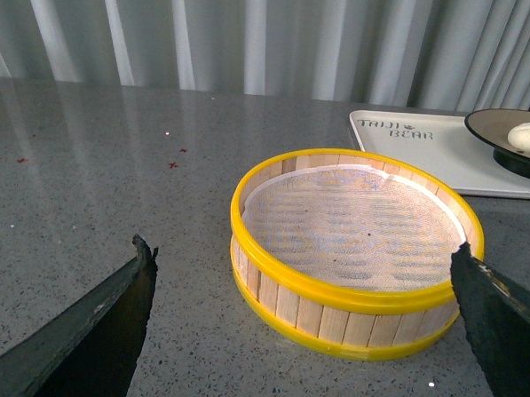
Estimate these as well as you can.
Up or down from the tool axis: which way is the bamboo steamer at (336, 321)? down
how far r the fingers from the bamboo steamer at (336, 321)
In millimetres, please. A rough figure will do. approximately 165 mm
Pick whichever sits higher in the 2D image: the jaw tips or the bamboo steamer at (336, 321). the jaw tips
